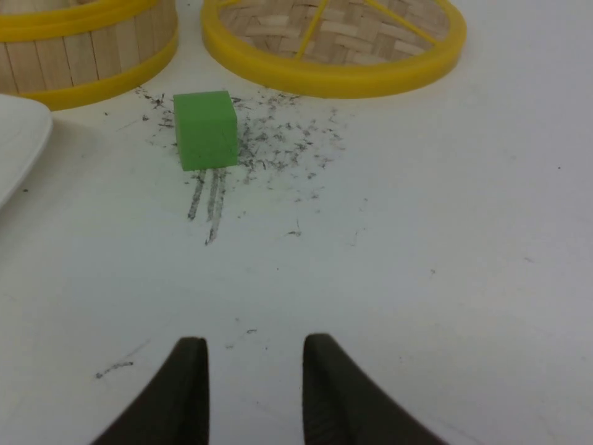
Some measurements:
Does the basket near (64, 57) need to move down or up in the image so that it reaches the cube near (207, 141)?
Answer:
down
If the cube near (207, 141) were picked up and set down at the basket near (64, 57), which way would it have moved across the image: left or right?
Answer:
left
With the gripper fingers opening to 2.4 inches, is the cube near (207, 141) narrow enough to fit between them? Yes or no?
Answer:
yes
